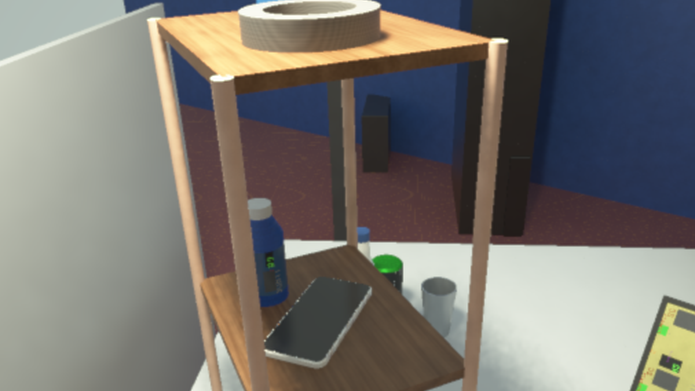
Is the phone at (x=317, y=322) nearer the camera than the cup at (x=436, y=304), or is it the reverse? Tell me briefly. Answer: The phone is nearer.
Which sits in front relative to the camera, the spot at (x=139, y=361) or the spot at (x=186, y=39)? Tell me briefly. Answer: The spot at (x=186, y=39) is nearer the lens.
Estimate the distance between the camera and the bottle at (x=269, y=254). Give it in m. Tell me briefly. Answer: That's 0.681m.
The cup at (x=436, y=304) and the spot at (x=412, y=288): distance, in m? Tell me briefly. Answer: I'd say 0.205m.
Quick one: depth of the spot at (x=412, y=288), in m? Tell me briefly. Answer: It's 1.324m away.
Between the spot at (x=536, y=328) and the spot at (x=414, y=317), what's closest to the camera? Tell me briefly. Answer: The spot at (x=414, y=317), it seems.
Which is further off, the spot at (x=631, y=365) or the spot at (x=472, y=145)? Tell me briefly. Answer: It would be the spot at (x=472, y=145).
